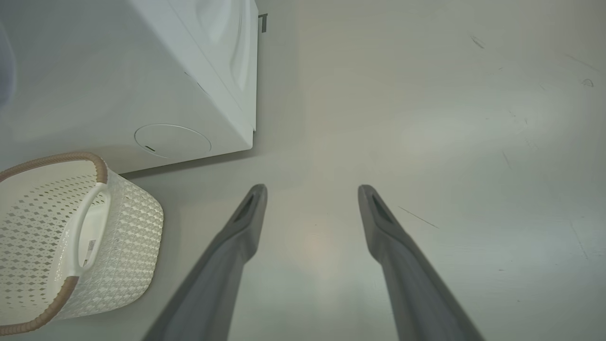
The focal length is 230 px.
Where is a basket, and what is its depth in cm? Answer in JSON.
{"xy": [81, 219], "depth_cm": 25.8}
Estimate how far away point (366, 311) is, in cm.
30.6
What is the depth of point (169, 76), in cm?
26.4
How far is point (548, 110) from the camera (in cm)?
36.0
